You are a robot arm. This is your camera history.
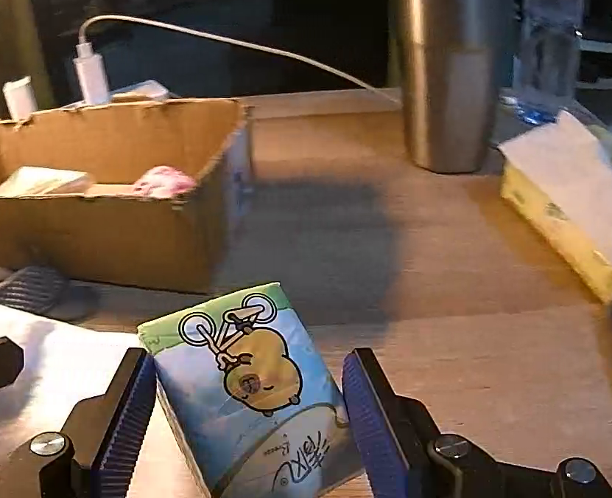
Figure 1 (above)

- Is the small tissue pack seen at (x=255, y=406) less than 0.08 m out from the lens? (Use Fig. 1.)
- No.
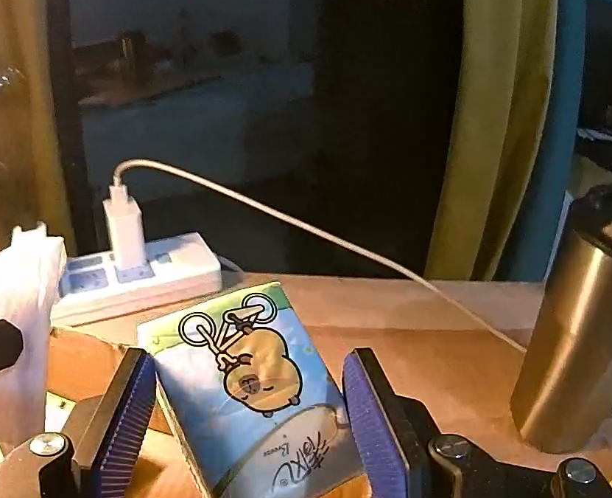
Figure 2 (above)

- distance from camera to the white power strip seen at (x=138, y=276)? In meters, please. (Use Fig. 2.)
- 0.379 m.
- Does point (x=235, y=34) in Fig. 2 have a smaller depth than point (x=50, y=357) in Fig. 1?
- No.
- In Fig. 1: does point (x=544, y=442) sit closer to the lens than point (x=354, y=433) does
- No.
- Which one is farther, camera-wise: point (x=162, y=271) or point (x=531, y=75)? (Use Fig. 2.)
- Point (x=531, y=75).
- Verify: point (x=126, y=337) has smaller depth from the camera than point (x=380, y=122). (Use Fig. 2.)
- Yes.
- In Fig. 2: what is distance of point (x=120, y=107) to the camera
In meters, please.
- 0.640 m.
